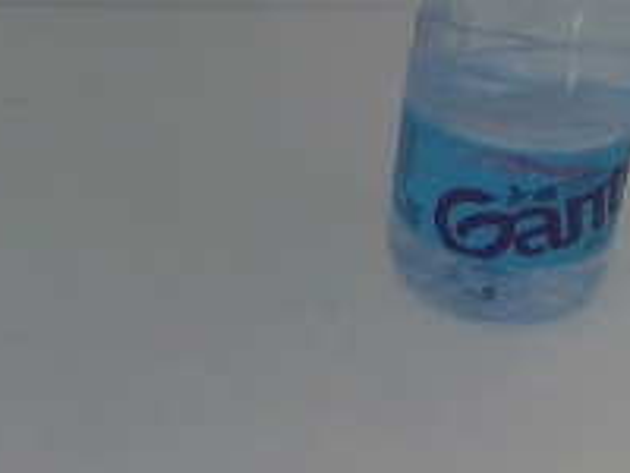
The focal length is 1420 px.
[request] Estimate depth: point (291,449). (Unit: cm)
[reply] 38.8 cm.
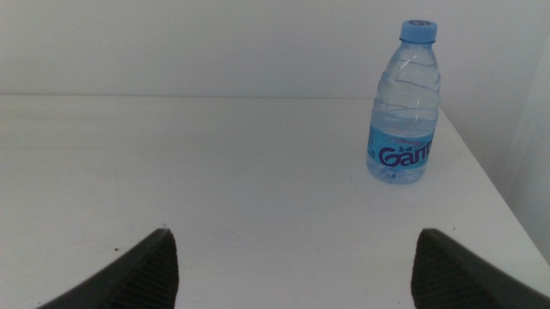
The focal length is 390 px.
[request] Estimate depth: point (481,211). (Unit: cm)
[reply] 39.0 cm.
